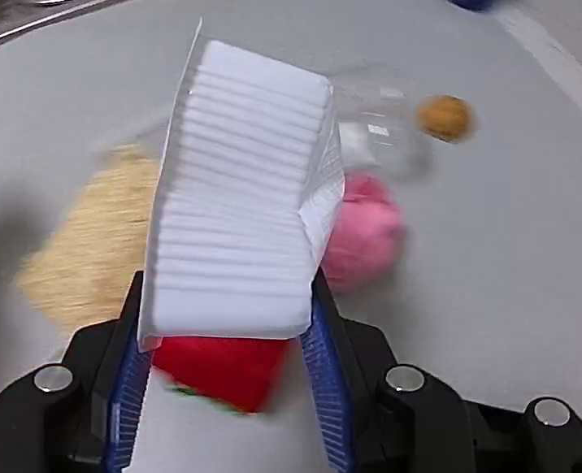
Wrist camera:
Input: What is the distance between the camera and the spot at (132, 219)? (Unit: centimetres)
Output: 24.2
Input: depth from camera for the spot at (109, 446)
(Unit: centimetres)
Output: 6.7
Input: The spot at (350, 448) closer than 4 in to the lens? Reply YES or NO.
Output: YES
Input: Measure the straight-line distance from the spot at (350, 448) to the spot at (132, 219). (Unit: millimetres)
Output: 196
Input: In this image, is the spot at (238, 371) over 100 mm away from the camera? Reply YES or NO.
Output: YES
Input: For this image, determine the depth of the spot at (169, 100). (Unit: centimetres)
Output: 31.1
